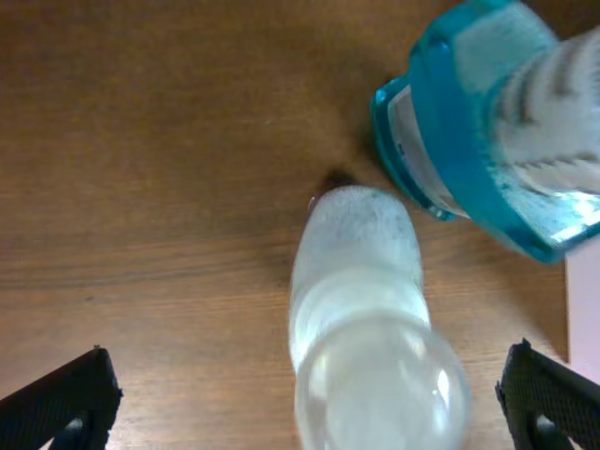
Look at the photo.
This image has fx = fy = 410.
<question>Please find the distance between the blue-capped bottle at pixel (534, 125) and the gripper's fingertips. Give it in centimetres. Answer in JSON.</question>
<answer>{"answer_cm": 7.1}</answer>
